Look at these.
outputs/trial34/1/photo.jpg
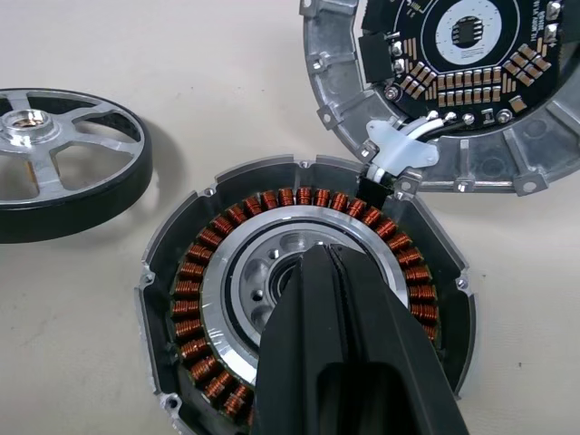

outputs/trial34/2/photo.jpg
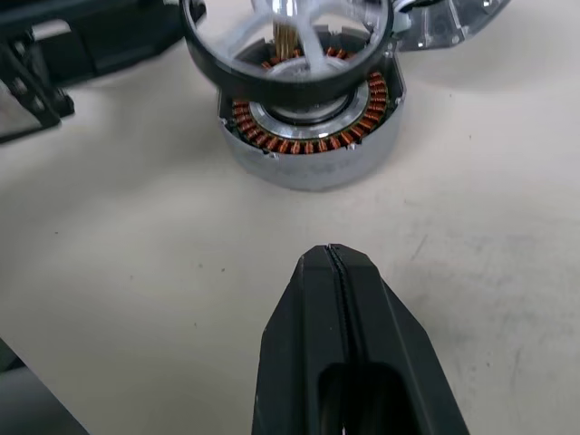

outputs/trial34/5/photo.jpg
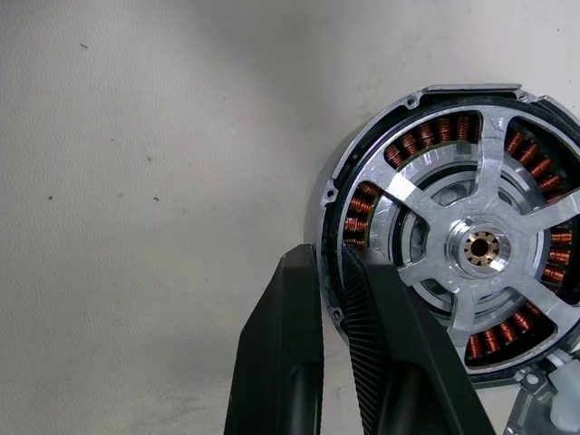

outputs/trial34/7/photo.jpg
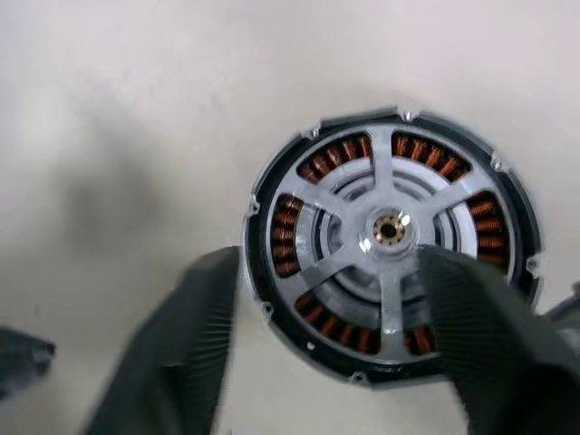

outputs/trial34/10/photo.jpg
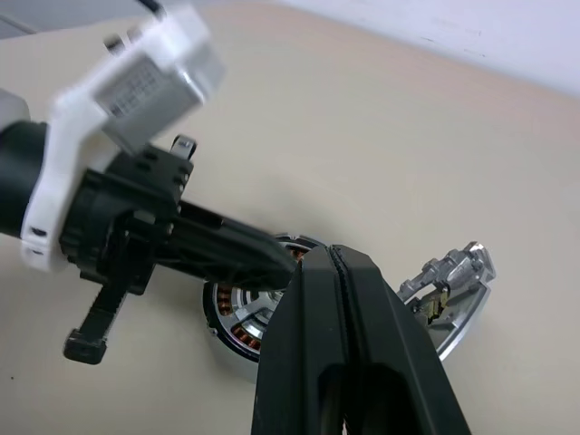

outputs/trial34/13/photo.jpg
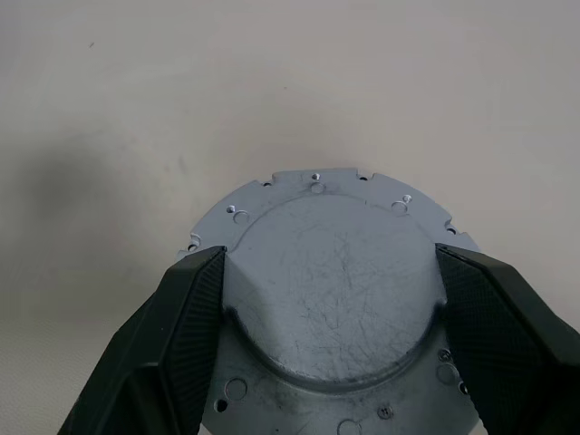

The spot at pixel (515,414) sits 6.3cm from the camera.
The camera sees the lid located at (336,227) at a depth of 10.0cm.
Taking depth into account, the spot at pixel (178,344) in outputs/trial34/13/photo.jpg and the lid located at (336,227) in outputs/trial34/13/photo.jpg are 5.4cm apart.
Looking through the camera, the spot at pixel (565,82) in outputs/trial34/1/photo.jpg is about 8.7cm away.
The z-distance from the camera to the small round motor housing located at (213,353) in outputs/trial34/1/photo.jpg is 9.9cm.
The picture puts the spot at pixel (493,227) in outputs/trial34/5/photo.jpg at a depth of 10.6cm.
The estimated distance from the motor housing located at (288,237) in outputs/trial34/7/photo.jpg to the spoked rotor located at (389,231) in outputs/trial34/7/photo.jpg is 3.4cm.
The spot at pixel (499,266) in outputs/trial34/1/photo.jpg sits 13.6cm from the camera.
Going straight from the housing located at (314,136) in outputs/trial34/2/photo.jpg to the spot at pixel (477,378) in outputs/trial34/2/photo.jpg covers 11.2cm.
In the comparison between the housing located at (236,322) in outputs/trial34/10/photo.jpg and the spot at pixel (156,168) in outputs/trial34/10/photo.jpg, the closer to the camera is the spot at pixel (156,168) in outputs/trial34/10/photo.jpg.
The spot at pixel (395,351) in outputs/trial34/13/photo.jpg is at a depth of 8.1cm.
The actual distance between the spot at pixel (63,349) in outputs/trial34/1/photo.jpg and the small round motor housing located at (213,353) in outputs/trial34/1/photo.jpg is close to 5.6cm.
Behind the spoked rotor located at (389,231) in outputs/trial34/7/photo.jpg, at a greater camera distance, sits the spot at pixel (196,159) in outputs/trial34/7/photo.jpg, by 4.9cm.
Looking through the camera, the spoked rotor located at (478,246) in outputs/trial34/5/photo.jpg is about 10.8cm away.
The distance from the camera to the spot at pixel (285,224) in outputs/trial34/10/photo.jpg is 27.3cm.
